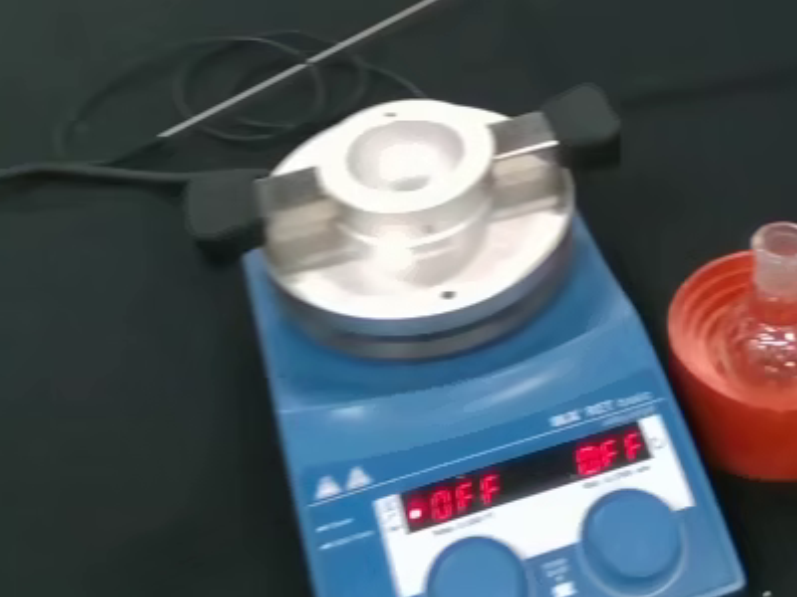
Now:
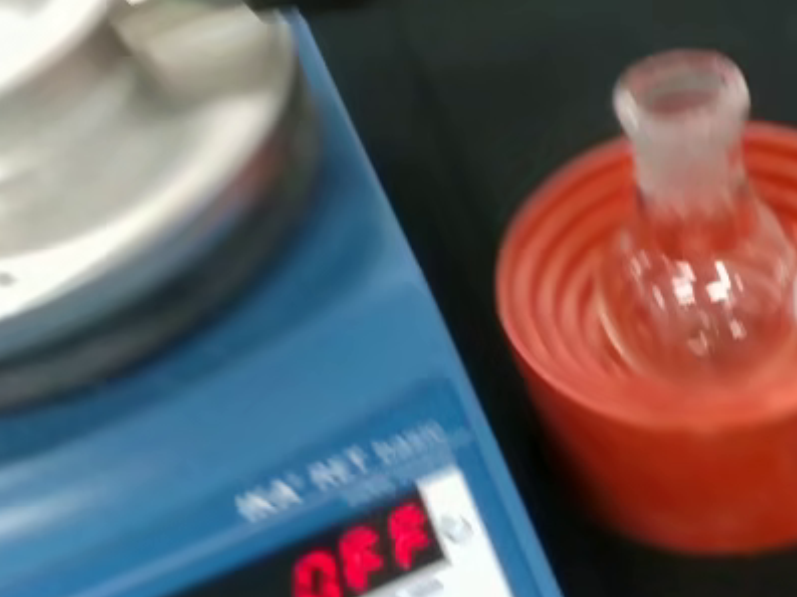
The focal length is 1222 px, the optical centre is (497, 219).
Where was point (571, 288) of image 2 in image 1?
[703, 329]
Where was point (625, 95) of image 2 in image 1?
[758, 240]
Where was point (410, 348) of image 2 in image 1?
[632, 353]
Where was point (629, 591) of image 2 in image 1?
[721, 492]
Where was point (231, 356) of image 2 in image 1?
[538, 345]
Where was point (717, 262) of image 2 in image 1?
[787, 329]
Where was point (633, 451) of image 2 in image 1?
[738, 418]
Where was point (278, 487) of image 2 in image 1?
[568, 412]
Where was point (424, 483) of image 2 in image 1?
[641, 419]
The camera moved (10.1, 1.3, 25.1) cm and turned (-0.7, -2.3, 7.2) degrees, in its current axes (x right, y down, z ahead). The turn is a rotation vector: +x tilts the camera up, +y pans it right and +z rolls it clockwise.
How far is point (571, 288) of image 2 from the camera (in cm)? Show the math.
Same point in image 1: (703, 329)
Lens distortion: small
With the camera's turn undone = (703, 329) rotated by (0.7, 2.3, -7.2) degrees = (765, 285)
Shift in x = 765 - 571 = 194 px
Pixels from centre = 765 - 497 = 268 px
Depth = (focal length · move right - pixels from centre · move ahead) / shift = (1222 · 10.1 - 268 · 25.1) / 194 = (12342.2 - 6726.8) / 194 = 5615.4 / 194 = 28.9 cm
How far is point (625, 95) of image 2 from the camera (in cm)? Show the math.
Same point in image 1: (758, 240)
Lens distortion: small
With the camera's turn undone = (758, 240) rotated by (0.7, 2.3, -7.2) degrees = (809, 189)
Shift in x = 809 - 625 = 184 px
Pixels from centre = 809 - 497 = 312 px
Depth = (focal length · move right - pixels from centre · move ahead) / shift = (1222 · 10.1 - 312 · 25.1) / 184 = (12342.2 - 7831.2) / 184 = 4511 / 184 = 24.5 cm
